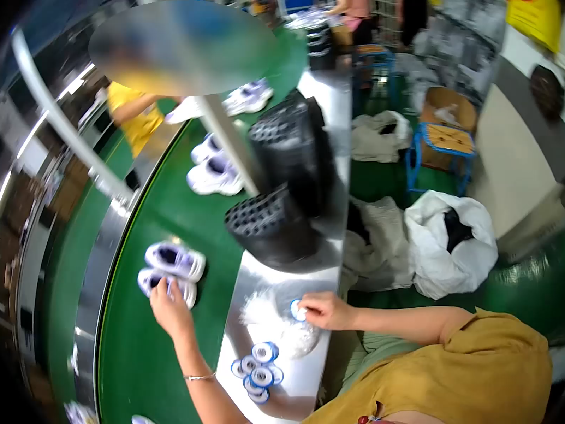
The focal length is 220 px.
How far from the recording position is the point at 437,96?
1.02 m

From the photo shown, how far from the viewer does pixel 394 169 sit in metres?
1.34

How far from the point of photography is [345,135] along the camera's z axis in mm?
637

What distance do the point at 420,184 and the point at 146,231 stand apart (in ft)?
4.93

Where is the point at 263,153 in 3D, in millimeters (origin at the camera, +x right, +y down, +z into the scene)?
(-39, -116, 423)

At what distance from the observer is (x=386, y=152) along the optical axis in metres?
1.30

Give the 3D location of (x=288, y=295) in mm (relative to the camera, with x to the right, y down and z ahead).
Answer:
(11, 178, 442)

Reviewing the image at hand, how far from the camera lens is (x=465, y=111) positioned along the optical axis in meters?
1.01

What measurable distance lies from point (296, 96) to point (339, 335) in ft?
1.89

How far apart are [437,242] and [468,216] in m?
0.26

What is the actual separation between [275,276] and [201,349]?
10.79 inches

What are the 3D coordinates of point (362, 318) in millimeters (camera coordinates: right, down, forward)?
(147, 203, 354)

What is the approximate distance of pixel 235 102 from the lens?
2.792 feet

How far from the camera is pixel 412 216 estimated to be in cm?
96.7

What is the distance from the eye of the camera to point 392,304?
1.00 metres

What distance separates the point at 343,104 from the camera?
71.8cm

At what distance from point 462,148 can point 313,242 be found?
979mm
